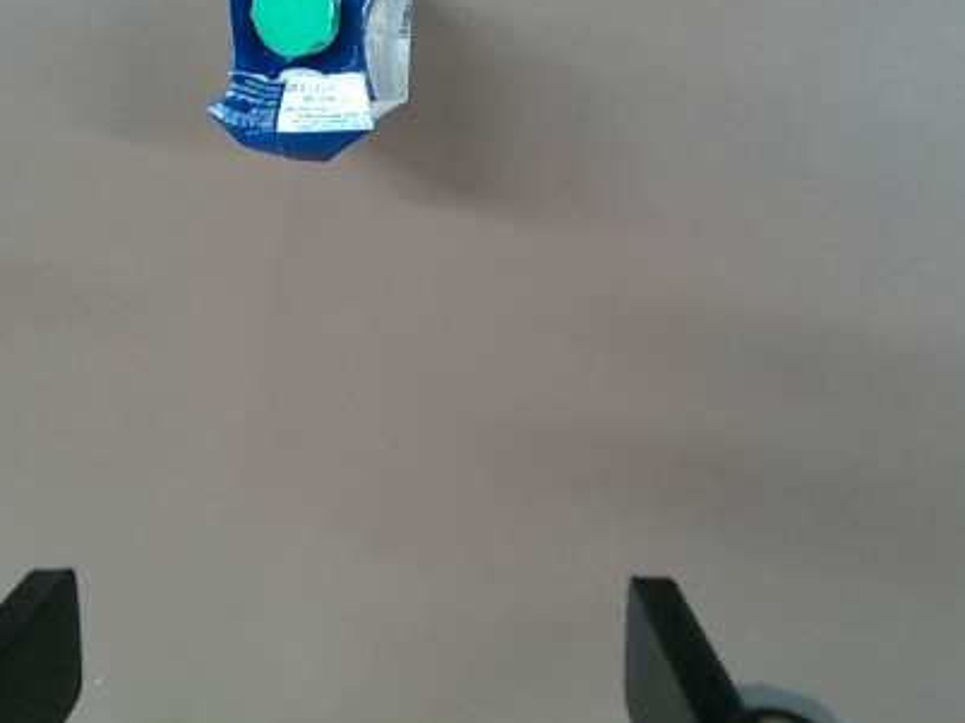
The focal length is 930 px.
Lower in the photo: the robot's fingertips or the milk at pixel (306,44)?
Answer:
The robot's fingertips are lower in the photo.
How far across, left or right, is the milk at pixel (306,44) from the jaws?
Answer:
Estimate: 1 inch to the left.
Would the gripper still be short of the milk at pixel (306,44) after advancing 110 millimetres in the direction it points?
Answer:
yes
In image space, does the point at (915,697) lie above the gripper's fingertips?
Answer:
No.
